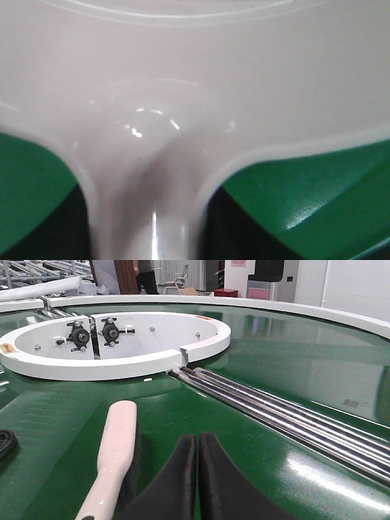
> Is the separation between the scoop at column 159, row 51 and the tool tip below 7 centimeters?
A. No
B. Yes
B
